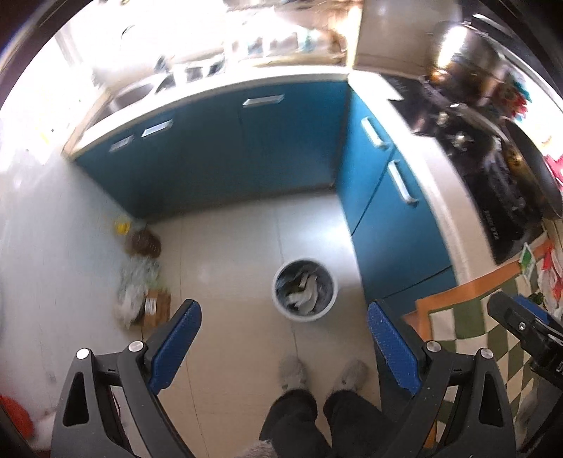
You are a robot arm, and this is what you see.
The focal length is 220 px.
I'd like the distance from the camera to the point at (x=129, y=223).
around 97.9 centimetres
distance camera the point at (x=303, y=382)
around 81.0 centimetres
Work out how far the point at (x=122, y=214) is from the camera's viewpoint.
around 104.0 centimetres
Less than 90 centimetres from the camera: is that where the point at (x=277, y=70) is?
yes
